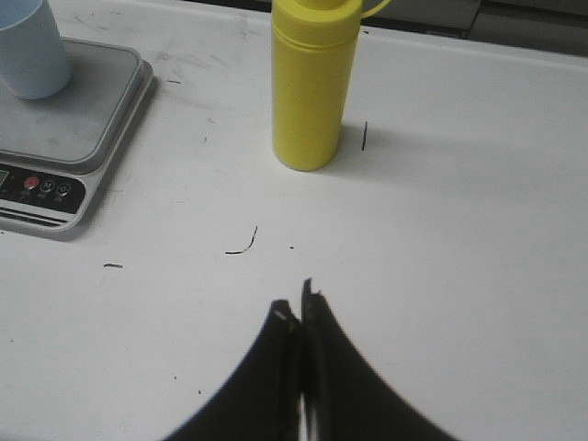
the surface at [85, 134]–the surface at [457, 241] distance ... 33 cm.
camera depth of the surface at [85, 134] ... 39 cm.
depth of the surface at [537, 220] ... 41 cm.
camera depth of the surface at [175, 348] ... 34 cm.
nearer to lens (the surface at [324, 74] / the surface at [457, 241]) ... The surface at [324, 74].
